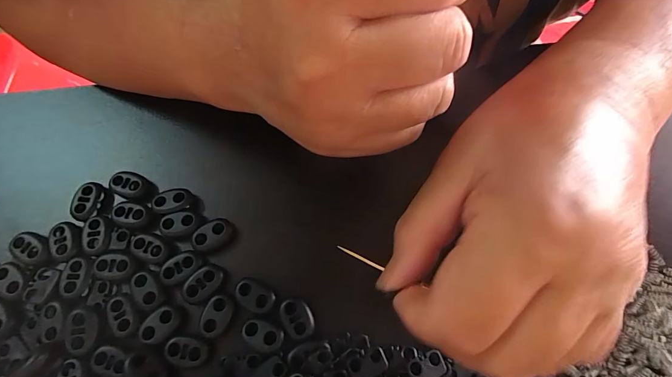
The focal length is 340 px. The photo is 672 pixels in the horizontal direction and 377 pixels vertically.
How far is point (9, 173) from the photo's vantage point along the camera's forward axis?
1.642 ft

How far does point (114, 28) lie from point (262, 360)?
0.595ft

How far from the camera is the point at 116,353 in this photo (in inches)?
6.41

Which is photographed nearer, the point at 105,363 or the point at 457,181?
the point at 457,181

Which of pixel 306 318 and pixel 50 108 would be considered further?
pixel 50 108

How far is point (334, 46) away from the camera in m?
0.100

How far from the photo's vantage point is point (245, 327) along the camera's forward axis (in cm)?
16.5

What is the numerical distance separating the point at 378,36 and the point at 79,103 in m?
0.750

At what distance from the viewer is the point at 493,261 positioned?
98mm

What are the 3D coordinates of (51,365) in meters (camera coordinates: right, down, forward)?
(-0.130, 0.081, 0.158)

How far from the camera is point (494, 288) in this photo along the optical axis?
99 millimetres

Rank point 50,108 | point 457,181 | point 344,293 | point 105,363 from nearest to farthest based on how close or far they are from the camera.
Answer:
point 457,181 < point 105,363 < point 344,293 < point 50,108

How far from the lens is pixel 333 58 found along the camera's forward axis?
10.1cm

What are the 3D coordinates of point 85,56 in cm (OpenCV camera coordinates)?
(-14.8, -7.8, 20.3)

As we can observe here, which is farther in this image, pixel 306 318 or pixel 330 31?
pixel 306 318

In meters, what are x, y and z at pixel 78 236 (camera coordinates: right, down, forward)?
(-0.136, 0.026, 0.182)

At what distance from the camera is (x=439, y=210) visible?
0.420 feet

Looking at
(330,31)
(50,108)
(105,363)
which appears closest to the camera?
(330,31)

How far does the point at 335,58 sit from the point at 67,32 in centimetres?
18.7

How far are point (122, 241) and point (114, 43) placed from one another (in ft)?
0.344

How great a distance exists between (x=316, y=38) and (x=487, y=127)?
0.220 ft

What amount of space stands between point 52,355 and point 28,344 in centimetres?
2.1

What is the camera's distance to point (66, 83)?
660 millimetres
